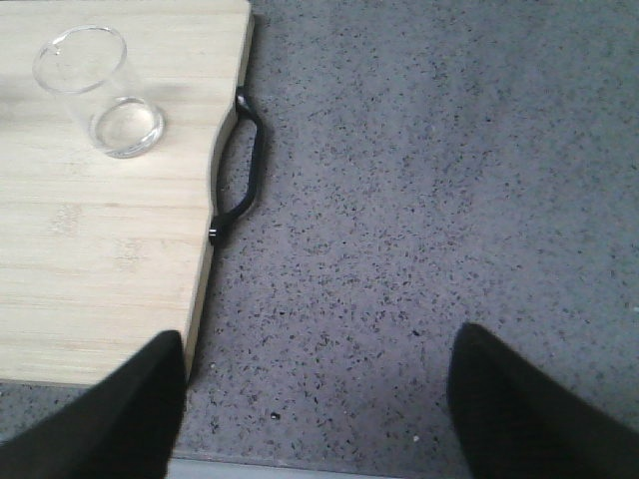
Query: How far is the surface at (234, 252) from where the picture was taken?
Result: 0.286 m
Query: Which one's nearer, the surface at (431, 153) or the surface at (524, 327)?
Result: the surface at (524, 327)
Query: Depth estimate for the surface at (366, 68), please.
Result: 0.347 m
